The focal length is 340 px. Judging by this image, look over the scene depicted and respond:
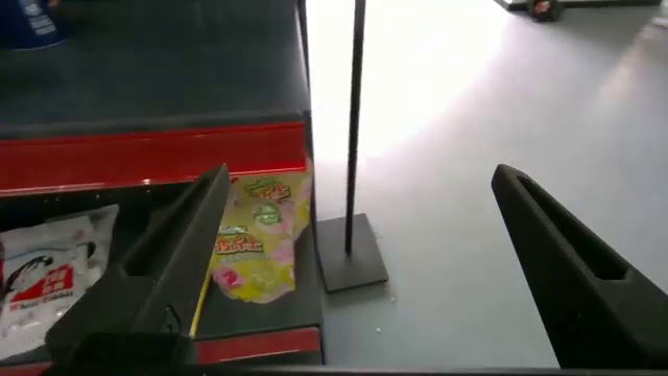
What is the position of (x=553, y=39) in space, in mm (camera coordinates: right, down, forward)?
(1449, -955, 2194)

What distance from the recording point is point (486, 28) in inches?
89.75

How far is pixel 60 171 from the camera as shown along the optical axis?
237 mm

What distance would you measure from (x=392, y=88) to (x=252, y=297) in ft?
5.033

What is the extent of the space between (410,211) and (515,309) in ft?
1.554

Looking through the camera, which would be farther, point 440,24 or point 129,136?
point 440,24

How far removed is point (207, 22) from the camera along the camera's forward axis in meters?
0.392

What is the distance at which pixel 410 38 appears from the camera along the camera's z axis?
218.0cm

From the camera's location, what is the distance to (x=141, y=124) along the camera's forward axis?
0.246 meters

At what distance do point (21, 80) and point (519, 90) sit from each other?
81.33 inches

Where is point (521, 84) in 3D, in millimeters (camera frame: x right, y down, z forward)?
(1059, -568, 1880)

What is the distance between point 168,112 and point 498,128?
1682 mm

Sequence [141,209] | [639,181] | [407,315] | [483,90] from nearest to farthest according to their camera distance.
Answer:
[141,209]
[407,315]
[639,181]
[483,90]

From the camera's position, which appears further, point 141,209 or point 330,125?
point 330,125

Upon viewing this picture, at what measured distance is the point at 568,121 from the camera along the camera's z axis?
167.9 cm

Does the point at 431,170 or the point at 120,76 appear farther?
the point at 431,170

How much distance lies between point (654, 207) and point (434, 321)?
108.3cm

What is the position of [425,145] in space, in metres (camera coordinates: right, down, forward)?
(0.433, -0.186, 1.561)

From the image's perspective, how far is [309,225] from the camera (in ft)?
2.292

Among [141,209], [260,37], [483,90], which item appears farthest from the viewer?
[483,90]

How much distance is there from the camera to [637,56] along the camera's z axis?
6.728 ft

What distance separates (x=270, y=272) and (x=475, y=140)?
1346mm

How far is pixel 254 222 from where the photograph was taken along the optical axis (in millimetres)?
495
